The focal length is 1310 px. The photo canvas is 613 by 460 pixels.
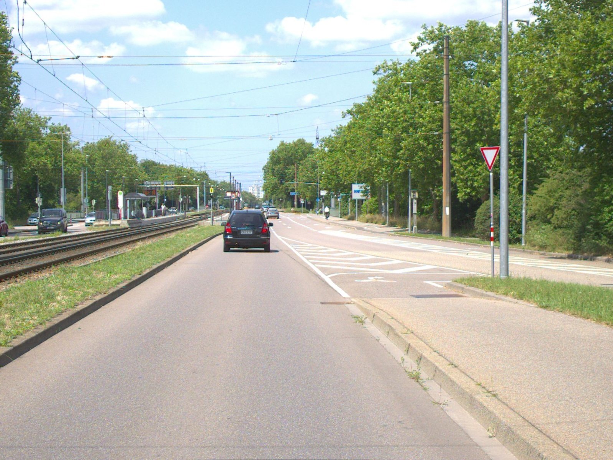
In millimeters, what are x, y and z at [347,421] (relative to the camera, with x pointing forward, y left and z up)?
(9457, -295, -1364)

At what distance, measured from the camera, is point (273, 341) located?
49.6ft

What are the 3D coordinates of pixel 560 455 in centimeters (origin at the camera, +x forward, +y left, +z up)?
(743, -143, -127)

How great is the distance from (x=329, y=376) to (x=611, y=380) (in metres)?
2.72

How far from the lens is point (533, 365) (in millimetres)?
11473

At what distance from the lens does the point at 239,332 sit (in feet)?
53.1

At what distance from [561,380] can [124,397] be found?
3.50m

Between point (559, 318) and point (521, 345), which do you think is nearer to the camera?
point (521, 345)

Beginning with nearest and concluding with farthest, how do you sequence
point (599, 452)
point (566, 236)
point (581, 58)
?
point (599, 452) < point (581, 58) < point (566, 236)

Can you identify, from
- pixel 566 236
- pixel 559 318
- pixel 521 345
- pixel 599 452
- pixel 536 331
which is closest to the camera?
pixel 599 452

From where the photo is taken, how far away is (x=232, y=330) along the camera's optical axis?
16.3 m

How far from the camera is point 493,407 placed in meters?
9.29

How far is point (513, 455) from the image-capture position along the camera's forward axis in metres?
8.28

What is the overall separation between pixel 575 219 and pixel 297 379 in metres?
43.7

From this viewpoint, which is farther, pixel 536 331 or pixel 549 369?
pixel 536 331

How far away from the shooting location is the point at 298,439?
8.62m

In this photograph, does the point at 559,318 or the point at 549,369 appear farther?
the point at 559,318

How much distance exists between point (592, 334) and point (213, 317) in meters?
6.21

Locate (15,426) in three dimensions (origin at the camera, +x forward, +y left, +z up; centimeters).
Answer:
(901, 201, -135)

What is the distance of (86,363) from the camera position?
12.6m

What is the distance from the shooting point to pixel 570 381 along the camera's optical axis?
412 inches

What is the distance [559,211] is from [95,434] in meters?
49.3

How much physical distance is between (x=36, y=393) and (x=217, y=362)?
2577 mm
